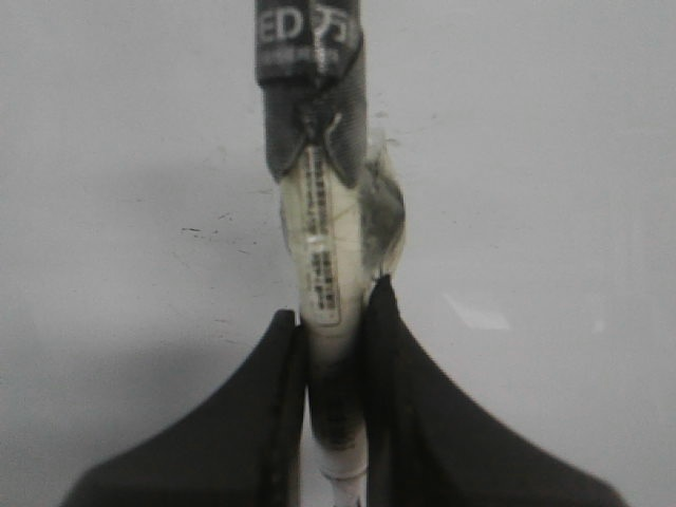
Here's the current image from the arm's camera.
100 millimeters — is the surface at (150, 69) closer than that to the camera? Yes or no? no
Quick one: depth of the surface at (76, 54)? 194 millimeters
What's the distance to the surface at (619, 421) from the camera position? 257 millimeters
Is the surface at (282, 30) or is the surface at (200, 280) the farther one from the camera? the surface at (200, 280)
